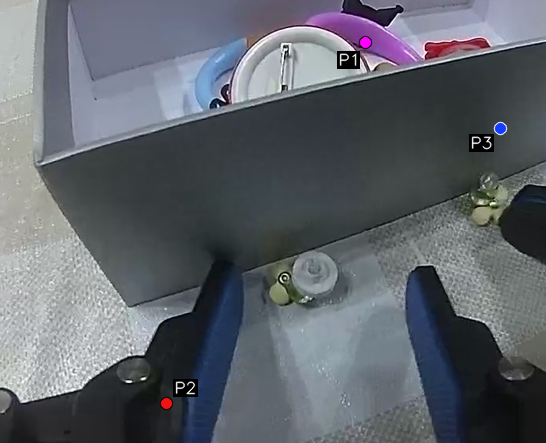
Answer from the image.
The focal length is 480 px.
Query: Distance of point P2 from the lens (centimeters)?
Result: 7.8 cm
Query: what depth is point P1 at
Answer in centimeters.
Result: 17.5 cm
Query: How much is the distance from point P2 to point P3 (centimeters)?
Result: 10.7 cm
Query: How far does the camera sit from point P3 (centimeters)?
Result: 12.0 cm
